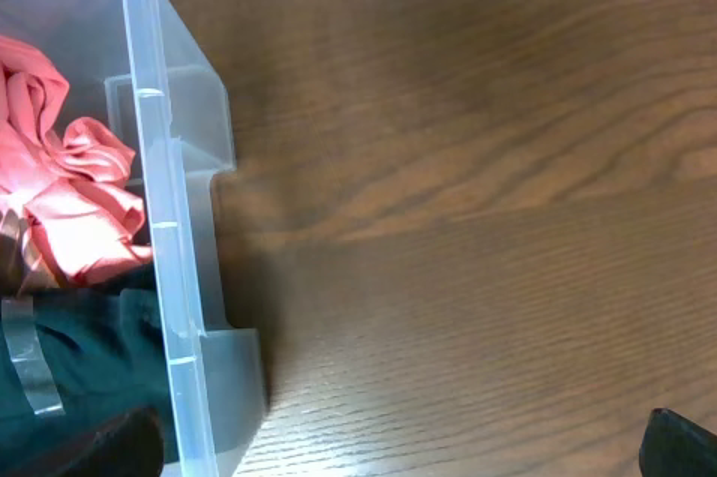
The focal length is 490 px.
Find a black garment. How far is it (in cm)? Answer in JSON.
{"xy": [96, 324], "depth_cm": 23.4}
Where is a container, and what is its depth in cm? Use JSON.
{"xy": [143, 39], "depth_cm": 19.0}
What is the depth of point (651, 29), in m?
0.31
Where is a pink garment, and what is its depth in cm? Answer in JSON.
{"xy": [33, 212], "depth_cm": 25.5}
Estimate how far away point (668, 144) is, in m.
0.31
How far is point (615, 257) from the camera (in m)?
0.31
